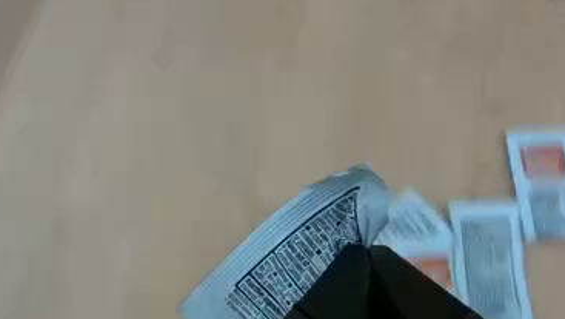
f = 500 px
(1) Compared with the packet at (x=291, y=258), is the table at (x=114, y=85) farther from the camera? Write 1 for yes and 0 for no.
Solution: 1
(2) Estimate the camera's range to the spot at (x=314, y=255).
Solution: 11.1 centimetres
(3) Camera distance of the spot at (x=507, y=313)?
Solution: 21.4 centimetres
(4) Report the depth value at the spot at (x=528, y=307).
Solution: 21.4 centimetres
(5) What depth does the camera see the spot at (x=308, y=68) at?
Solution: 25.5 centimetres
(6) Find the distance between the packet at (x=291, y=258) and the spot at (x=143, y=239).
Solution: 13.9 centimetres
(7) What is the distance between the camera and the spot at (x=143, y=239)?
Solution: 23.5 centimetres
